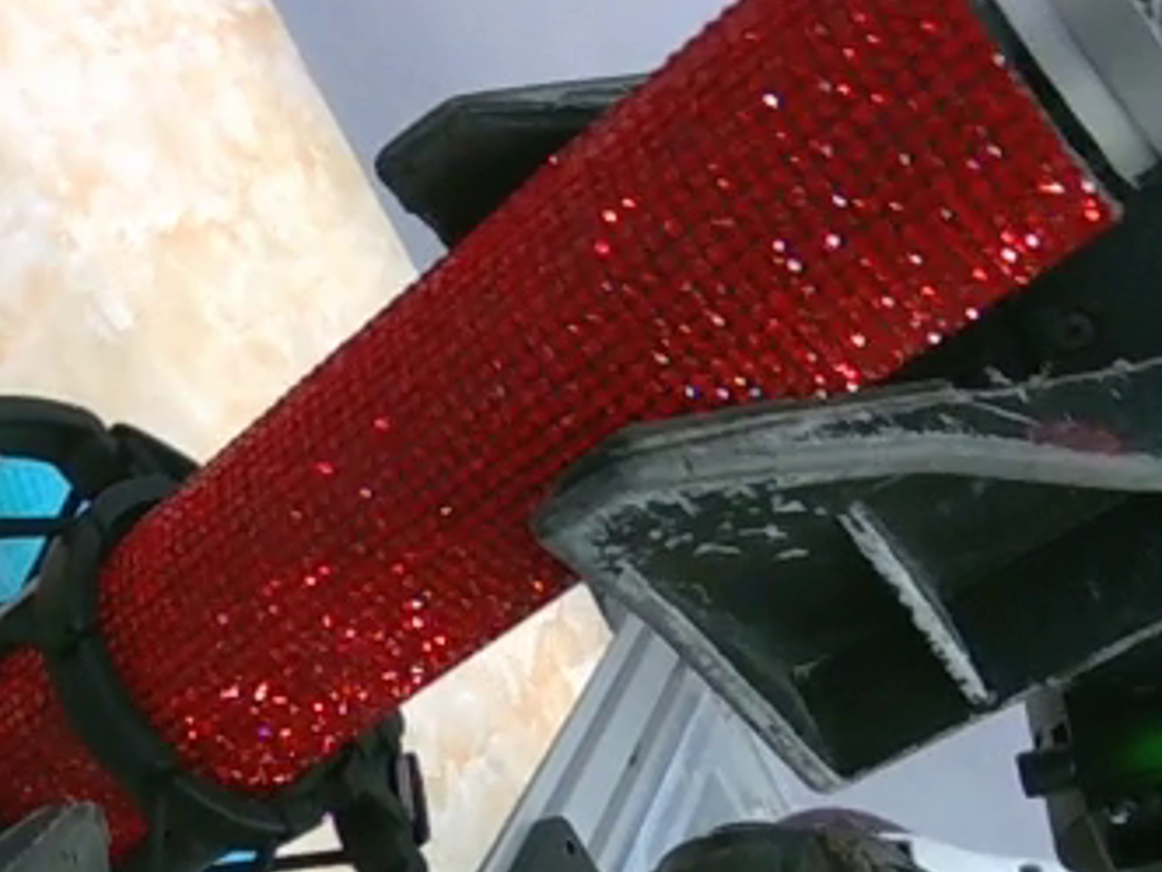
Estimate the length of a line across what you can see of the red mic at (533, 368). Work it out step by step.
Physical span: about 11.4 cm
Edges: (112, 656), (1003, 49)
Span in pixels = sqrt((1003 - 112)^2 + (656 - 49)^2) = 1078 px
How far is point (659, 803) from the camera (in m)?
0.717
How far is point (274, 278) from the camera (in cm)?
58.7
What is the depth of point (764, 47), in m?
0.135
